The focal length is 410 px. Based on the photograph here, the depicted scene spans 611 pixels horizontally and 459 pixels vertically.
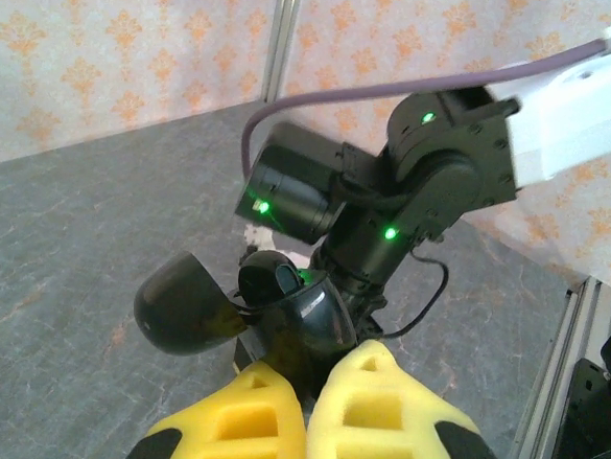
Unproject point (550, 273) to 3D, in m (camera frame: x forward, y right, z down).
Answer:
(0.669, 0.401, 0.071)

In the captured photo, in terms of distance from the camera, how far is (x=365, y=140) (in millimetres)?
859

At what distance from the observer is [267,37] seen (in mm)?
859

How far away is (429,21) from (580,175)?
350 mm

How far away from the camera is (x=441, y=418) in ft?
0.21

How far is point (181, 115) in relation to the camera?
0.79 m

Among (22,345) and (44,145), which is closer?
(22,345)

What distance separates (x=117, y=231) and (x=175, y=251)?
0.08 m

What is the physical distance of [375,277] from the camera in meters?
0.28

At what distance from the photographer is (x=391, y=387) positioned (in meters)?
0.07

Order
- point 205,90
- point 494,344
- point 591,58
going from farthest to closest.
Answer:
point 205,90 → point 494,344 → point 591,58

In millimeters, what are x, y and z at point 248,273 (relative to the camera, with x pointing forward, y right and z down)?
(85, -12, 9)

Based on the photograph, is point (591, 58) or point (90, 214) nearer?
point (591, 58)

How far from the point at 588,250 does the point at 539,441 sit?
381 mm

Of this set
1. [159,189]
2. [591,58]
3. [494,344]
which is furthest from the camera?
[159,189]

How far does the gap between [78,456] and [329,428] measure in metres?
0.35

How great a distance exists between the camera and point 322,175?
0.831 feet

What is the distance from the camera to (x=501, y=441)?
420 mm

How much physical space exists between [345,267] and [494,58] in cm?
54.9

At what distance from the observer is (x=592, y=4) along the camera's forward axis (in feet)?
1.82

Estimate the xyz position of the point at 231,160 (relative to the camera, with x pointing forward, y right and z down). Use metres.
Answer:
(0.701, -0.127, -0.118)

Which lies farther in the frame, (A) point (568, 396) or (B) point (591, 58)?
(A) point (568, 396)
